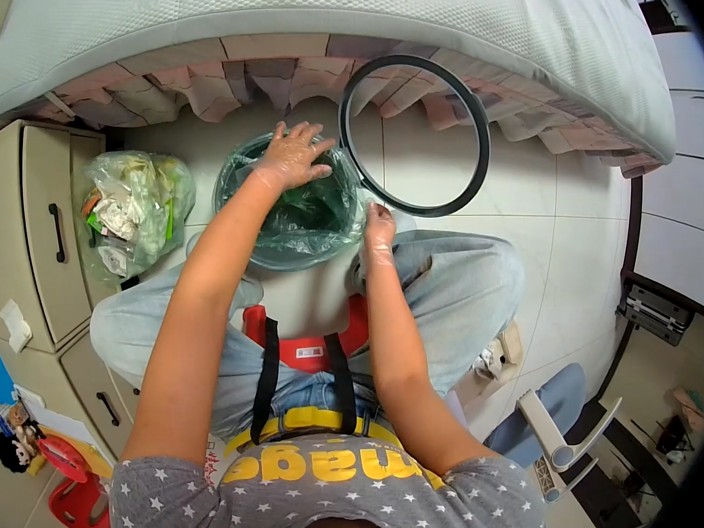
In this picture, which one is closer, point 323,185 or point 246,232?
point 246,232

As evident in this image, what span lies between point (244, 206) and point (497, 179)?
2.975 ft

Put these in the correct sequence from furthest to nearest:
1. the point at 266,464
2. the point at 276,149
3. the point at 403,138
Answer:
the point at 403,138
the point at 276,149
the point at 266,464

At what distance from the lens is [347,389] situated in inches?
17.71

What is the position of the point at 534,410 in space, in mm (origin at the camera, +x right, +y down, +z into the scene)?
(444, 344, 510)

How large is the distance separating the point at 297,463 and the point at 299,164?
1.338 feet

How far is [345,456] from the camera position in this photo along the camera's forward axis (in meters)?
0.229

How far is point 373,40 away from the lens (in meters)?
0.311

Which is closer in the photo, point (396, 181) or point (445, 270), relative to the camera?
point (445, 270)

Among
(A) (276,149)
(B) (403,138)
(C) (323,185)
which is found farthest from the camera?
(B) (403,138)

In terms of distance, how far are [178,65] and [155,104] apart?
215 mm

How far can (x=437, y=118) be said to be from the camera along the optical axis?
716mm

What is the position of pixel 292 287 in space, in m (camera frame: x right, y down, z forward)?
(-0.173, 0.068, 0.826)

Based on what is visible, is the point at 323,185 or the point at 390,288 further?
the point at 323,185

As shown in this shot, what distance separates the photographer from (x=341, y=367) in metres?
0.497

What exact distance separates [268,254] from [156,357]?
317 millimetres

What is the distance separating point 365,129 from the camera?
0.762 metres

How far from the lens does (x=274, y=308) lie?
2.764ft

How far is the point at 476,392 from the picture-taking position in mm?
1033

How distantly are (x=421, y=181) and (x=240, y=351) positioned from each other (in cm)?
66.1

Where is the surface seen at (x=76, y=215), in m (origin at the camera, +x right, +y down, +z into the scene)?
(-0.634, -0.106, 0.427)

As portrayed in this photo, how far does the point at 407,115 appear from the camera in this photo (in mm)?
737

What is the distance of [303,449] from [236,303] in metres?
0.523
